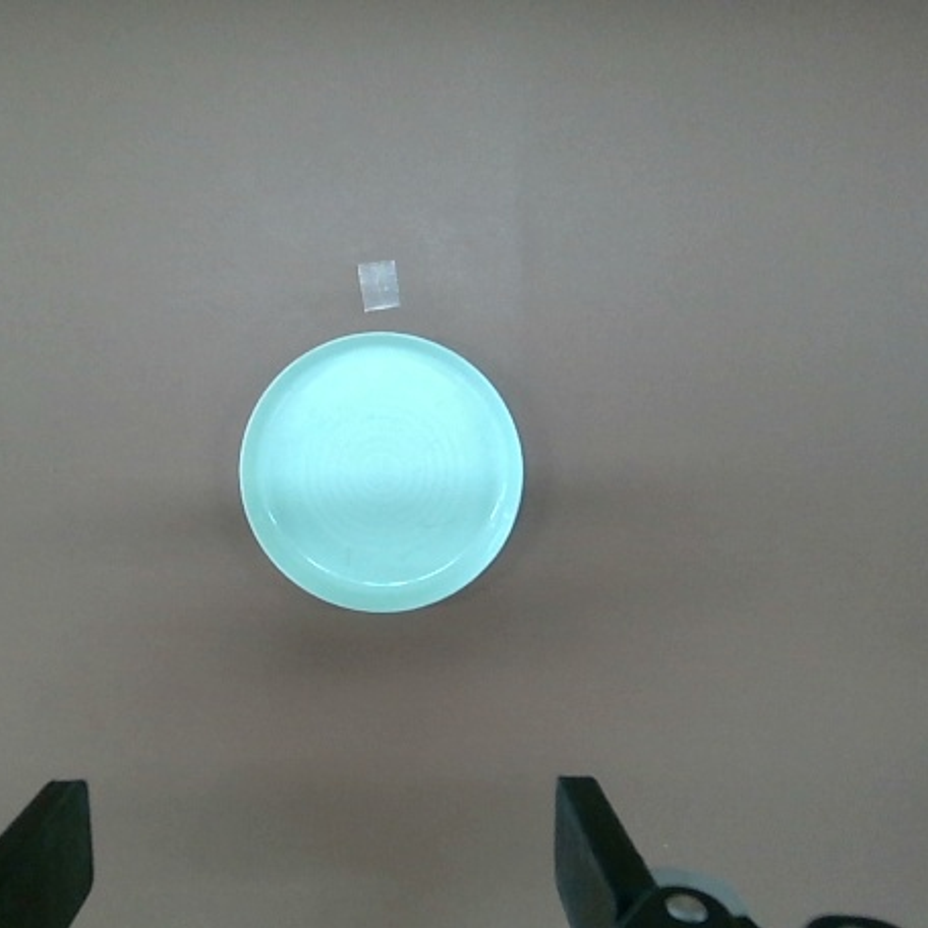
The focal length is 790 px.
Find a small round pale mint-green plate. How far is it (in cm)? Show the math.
Location: (381, 462)
Opposite edges: (241, 472), (522, 472)
Size in pixels = 522 - 241 = 281 px
Physical size ≈ 18.5 cm
Depth = focal length · physical size / size in pixels = 790 · 18.5 / 281 = 52.0 cm
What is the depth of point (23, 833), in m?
0.13
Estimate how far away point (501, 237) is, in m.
0.50
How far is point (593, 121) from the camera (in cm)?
48.5
